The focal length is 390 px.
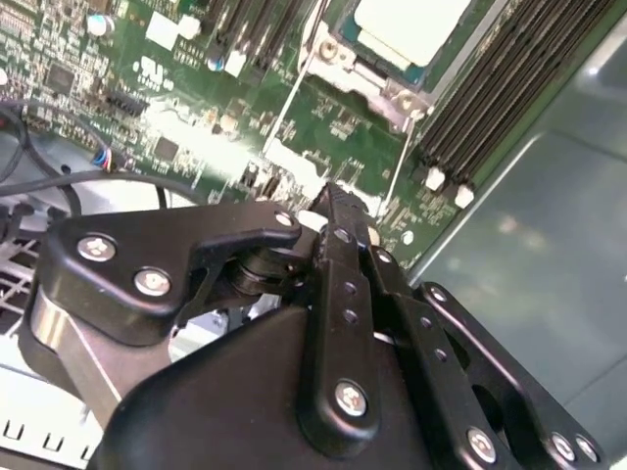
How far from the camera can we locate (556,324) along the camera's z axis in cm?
14.6

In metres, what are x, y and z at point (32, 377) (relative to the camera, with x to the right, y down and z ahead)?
(-0.126, 0.066, 0.174)

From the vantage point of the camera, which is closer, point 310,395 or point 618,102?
point 310,395

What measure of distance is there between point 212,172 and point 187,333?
0.09 meters

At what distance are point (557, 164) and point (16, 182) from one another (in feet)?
0.97

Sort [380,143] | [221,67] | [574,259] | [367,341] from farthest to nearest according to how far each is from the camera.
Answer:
[380,143]
[221,67]
[574,259]
[367,341]

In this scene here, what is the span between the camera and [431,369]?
0.08 meters

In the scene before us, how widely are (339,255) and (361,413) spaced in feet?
0.18

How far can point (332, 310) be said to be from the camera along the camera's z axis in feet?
0.27

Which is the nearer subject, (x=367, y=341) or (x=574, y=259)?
(x=367, y=341)

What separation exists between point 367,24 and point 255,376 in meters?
0.17

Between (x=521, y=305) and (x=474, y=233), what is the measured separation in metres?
0.06

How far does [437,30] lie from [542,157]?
8.1cm

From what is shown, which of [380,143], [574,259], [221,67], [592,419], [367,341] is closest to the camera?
[367,341]

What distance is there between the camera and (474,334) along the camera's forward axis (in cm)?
10.7

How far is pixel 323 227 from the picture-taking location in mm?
127

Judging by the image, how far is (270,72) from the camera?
0.19 meters

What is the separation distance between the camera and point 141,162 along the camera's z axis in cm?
21.2

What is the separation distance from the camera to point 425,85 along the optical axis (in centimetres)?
19.4

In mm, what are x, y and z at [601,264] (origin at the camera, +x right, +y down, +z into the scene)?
(106, 12, 141)

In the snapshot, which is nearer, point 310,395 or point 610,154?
point 310,395

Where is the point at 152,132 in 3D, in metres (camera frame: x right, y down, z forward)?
(-0.084, -0.053, 0.205)

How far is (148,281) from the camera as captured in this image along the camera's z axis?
68 millimetres
